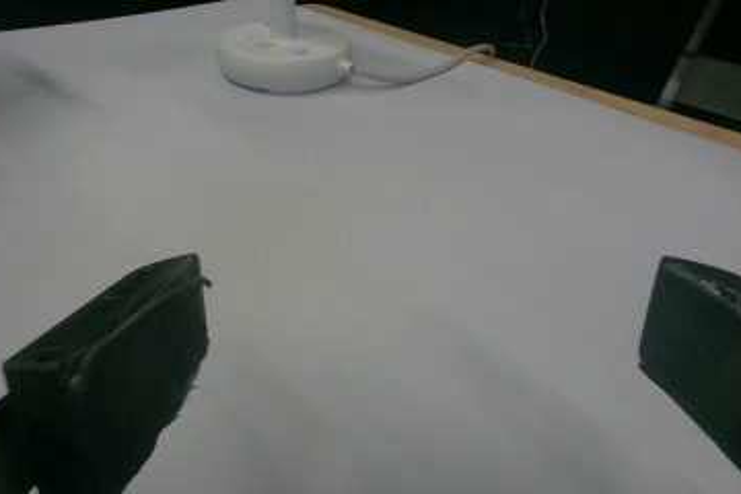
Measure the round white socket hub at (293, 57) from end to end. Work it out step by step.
Physical span: about 10.7 cm
Edges: (219, 57), (348, 57)
Span in pixels = 348 - 219 = 129 px
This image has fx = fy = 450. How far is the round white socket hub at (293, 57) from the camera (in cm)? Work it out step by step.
Distance from the camera = focal length * physical span / span in pixels = 450 * 10.7 / 129 = 37.3 cm
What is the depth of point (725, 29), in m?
1.416
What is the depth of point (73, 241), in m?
0.220
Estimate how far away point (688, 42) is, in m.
1.473
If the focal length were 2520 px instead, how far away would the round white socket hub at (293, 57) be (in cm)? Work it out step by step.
Distance from the camera = focal length * physical span / span in pixels = 2520 * 10.7 / 129 = 209.0 cm
